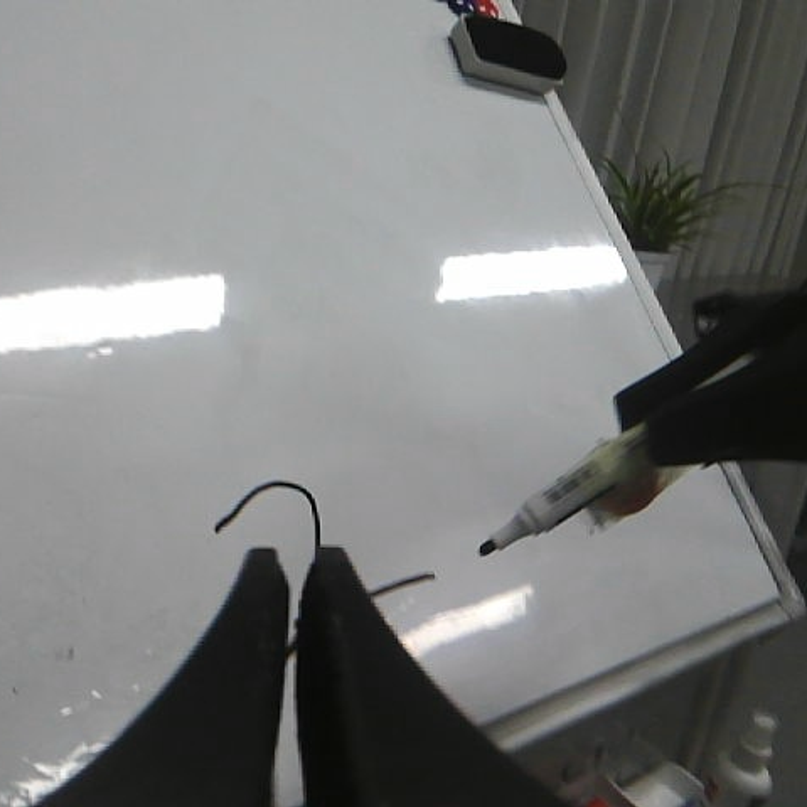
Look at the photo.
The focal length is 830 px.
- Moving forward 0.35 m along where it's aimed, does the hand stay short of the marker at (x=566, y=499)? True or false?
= false
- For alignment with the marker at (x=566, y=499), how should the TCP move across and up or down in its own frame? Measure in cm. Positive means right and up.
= +10.0, -7.9
